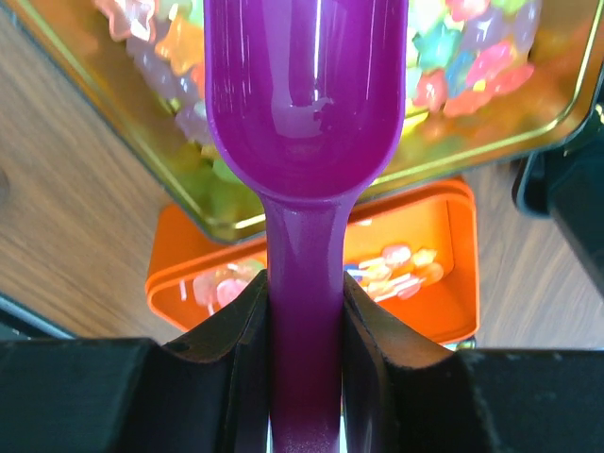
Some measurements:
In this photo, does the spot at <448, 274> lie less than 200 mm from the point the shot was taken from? No.
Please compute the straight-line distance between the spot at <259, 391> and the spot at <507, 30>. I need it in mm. 171 mm.
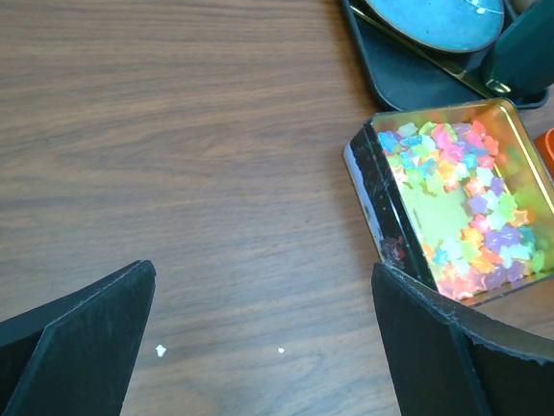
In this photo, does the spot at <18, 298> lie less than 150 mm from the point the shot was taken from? No.
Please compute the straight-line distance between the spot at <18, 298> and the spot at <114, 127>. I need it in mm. 144 mm.
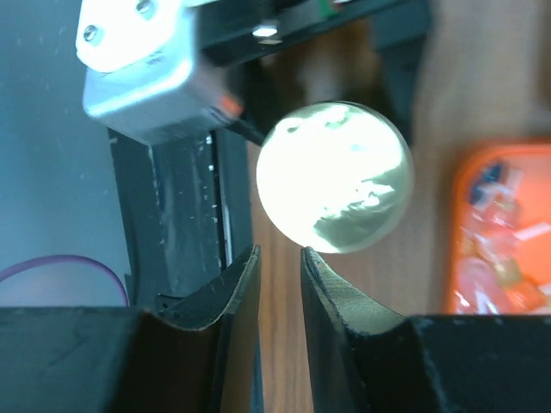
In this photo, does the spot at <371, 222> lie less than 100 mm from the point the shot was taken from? No.
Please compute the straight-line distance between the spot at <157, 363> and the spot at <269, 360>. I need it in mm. 317 mm.
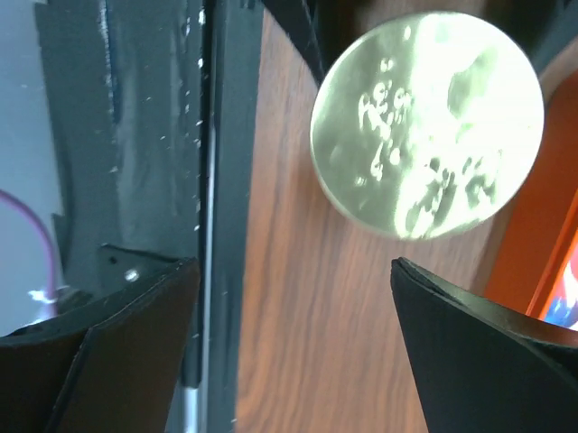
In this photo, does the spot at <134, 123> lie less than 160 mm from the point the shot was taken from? No.
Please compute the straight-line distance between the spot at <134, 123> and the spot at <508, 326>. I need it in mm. 231 mm.
